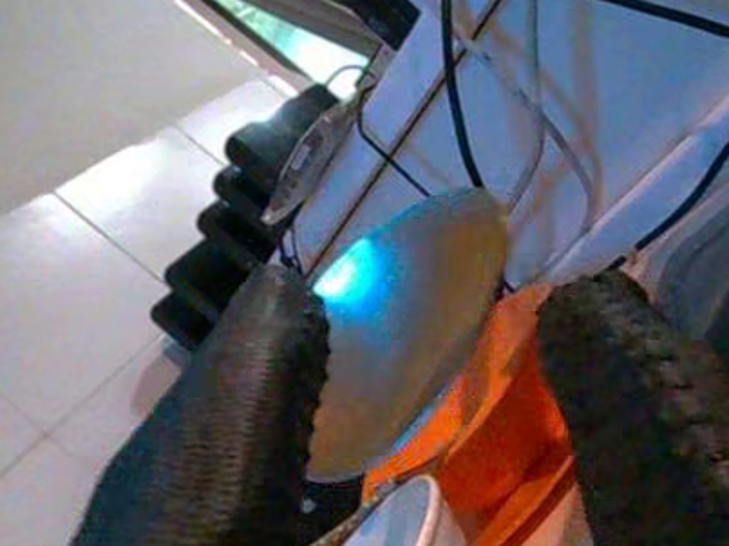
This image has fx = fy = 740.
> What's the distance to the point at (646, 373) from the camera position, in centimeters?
Its depth is about 7.6 cm.
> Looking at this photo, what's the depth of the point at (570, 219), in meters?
Somewhere near 0.586 m.
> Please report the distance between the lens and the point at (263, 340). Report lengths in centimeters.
7.8 cm, roughly.
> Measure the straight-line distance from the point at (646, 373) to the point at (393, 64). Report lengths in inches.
That's roughly 20.0 in.
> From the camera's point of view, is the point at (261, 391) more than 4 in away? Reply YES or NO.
NO
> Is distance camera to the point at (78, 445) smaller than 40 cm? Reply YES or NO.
NO
